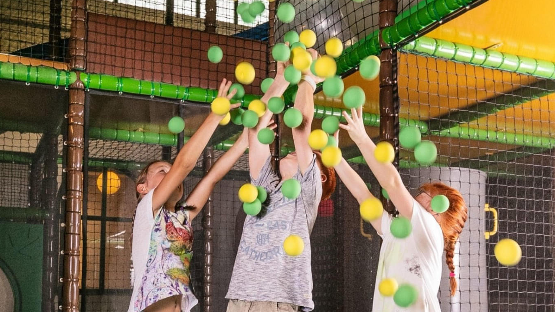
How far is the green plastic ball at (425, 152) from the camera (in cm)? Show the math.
Edge pixels: (425, 140), (425, 164)
True size ≈ 7.7 cm
Size in pixels = 164 - 140 = 24 px
Focal length ≈ 630 px
Distance from the camera = focal length * true size / size in pixels = 630 * 7.7 / 24 = 202.1 cm
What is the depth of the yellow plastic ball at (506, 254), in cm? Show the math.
Edge pixels: (493, 252), (522, 252)
True size ≈ 8.6 cm
Size in pixels = 522 - 493 = 29 px
Distance from the camera = focal length * true size / size in pixels = 630 * 8.6 / 29 = 186.8 cm
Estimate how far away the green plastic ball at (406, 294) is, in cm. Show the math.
Edge pixels: (393, 295), (417, 295)
True size ≈ 7.6 cm
Size in pixels = 417 - 393 = 24 px
Distance from the camera = focal length * true size / size in pixels = 630 * 7.6 / 24 = 199.5 cm
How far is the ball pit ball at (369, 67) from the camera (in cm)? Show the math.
Edge pixels: (369, 55), (369, 80)
True size ≈ 8.4 cm
Size in pixels = 80 - 55 = 25 px
Distance from the camera = focal length * true size / size in pixels = 630 * 8.4 / 25 = 211.7 cm
